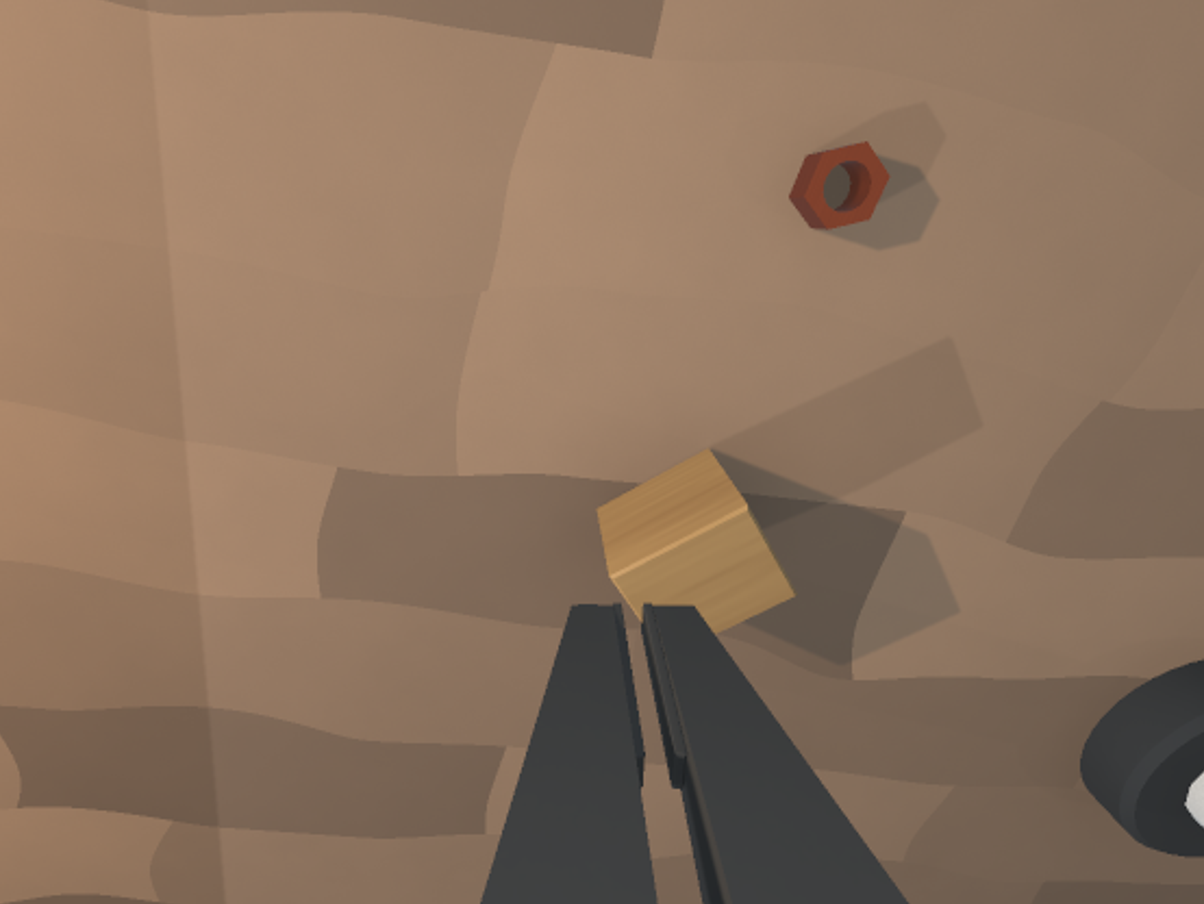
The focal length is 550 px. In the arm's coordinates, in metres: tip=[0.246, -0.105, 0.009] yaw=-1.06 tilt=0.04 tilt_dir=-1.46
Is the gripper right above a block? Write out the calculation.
Block: pixel (692, 546)
Where the gripper would land: (581, 390)
Gap right in the picture ≈ 0.028 m
Gap up in the picture ≈ -0.032 m
Picture right, in the arm's axes = (cos(yaw), sin(yaw)) = (cos(-1.06), sin(-1.06)) = (0.489, -0.872)
Picture up, in the arm's axes = (-sin(yaw), cos(yaw)) = (0.872, 0.489)
Move = gap right × picture right + gap up × picture up = 0.028 × (0.489, -0.872) + (-0.032) × (0.872, 0.489) = (-0.014, -0.040) m
New position = tip + move = (0.246, -0.105) + (-0.014, -0.040) = (0.232, -0.145) m
Length of the move = √((-0.014)² + (-0.040)²) = 0.042 m
Lined up (within 0.02 m)? 0.042 ≥ 0.02, so no
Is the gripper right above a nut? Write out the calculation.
Nut: pixel (859, 185)
Where the gripper would land: (581, 390)
Gap right in the picture ≈ 0.074 m
Gap up in the picture ≈ 0.058 m
Picture right, in the arm's axes = (cos(yaw), sin(yaw)) = (cos(-1.06), sin(-1.06)) = (0.489, -0.872)
Picture up, in the arm's axes = (-sin(yaw), cos(yaw)) = (0.872, 0.489)
Move = gap right × picture right + gap up × picture up = 0.074 × (0.489, -0.872) + 0.058 × (0.872, 0.489) = (0.087, -0.036) m
New position = tip + move = (0.246, -0.105) + (0.087, -0.036) = (0.333, -0.141) m
Length of the move = √(0.087² + (-0.036)²) = 0.094 m
Lined up (within 0.02 m)? 0.094 ≥ 0.02, so no
